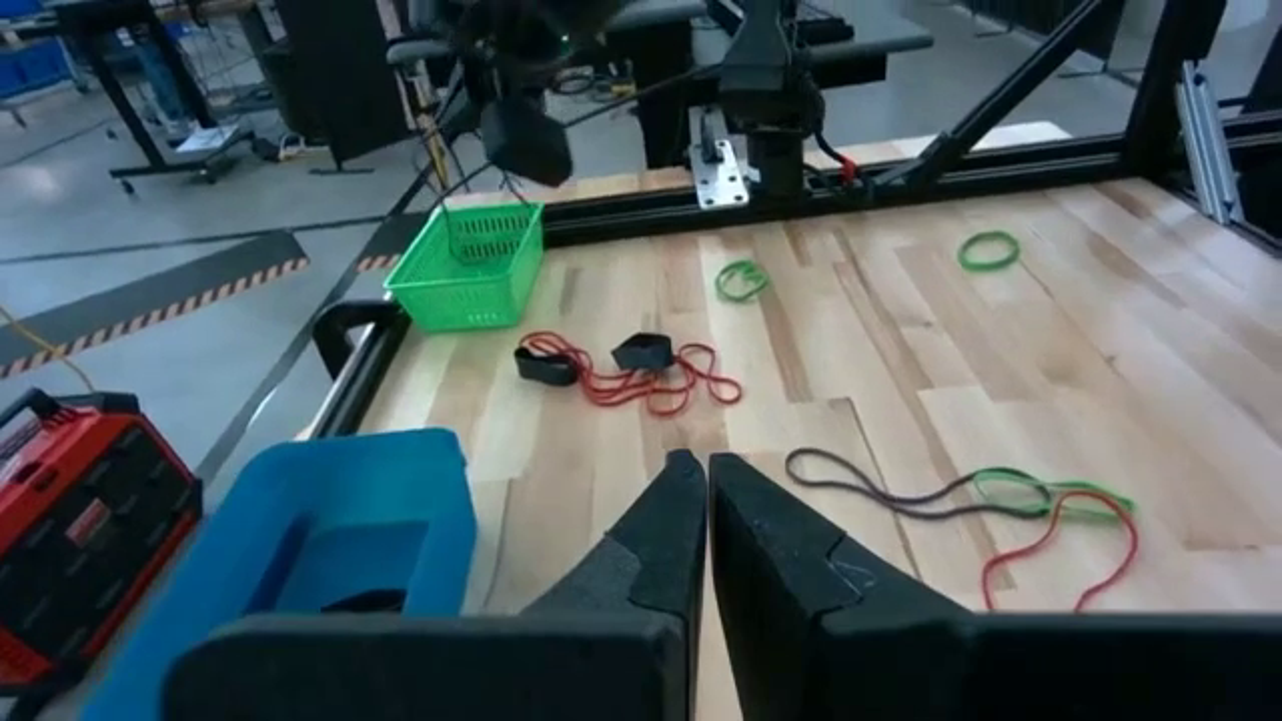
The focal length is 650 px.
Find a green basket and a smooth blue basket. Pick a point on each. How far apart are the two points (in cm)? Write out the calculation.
Green basket: pixel (461, 281), depth: about 52.8 cm
Smooth blue basket: pixel (341, 523), depth: about 40.2 cm
Offset in the image plane: about 17.2 cm
Depth offset = 52.8 - 40.2 = 12.6 cm
Straight-line distance = sqrt(offset in the image plane^2 + depth offset^2) = sqrt(17.2^2 + 12.6^2) = 21.3 cm
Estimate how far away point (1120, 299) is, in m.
0.49
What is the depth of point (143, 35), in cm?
362.2
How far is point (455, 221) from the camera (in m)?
0.66
